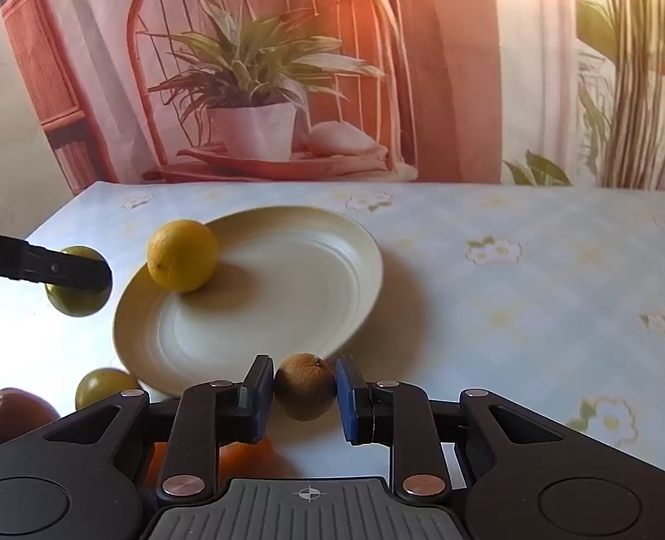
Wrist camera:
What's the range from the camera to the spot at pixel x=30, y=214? about 88.7 cm
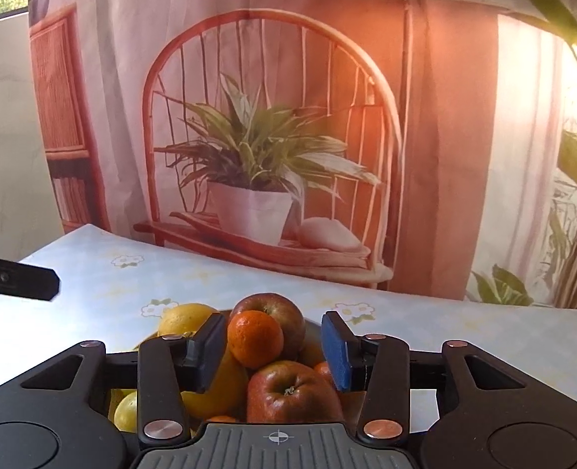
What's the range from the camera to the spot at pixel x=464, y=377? about 7.1 cm
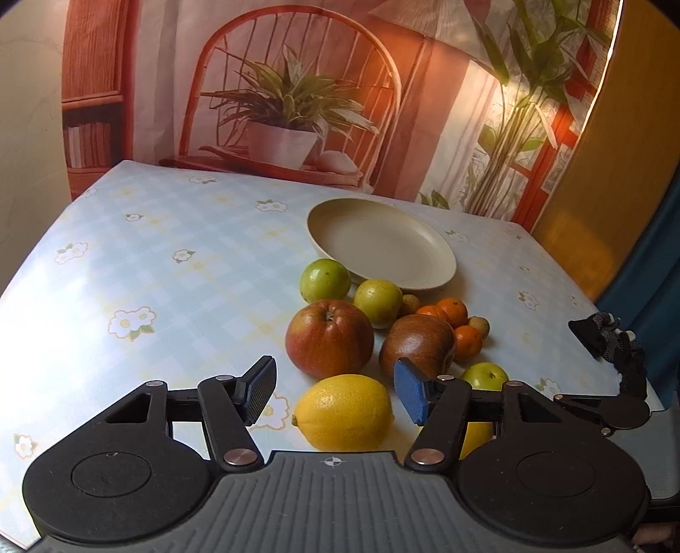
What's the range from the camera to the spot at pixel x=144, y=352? about 21.3 cm
